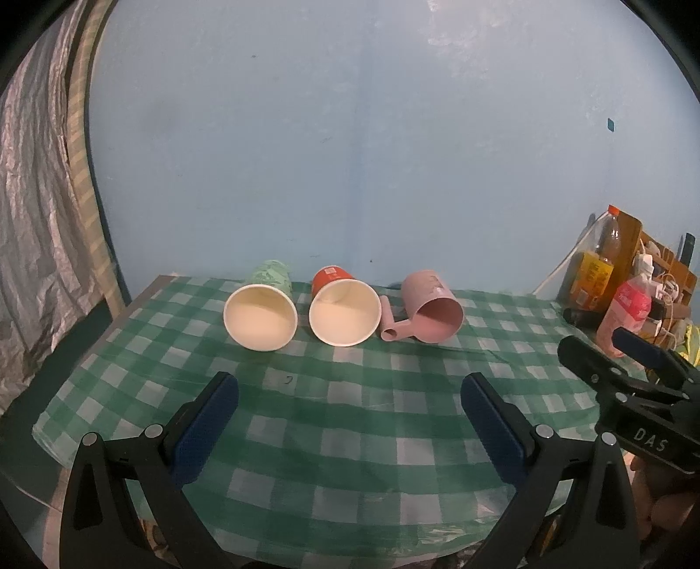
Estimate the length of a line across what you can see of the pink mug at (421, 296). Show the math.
Physical size ≈ 10.3 cm
Edge pixels: (421, 270), (421, 341)
Size in the image = 341 - 270 = 71 px
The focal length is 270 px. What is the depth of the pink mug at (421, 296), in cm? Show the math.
Distance = focal length · physical size / size in the image = 270 · 10.3 / 71 = 39.2 cm
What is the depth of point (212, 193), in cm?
38.4
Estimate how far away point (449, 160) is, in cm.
37.0
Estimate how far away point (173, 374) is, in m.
0.25
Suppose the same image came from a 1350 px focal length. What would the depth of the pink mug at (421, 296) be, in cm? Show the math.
Distance = focal length · physical size / size in the image = 1350 · 10.3 / 71 = 195.8 cm
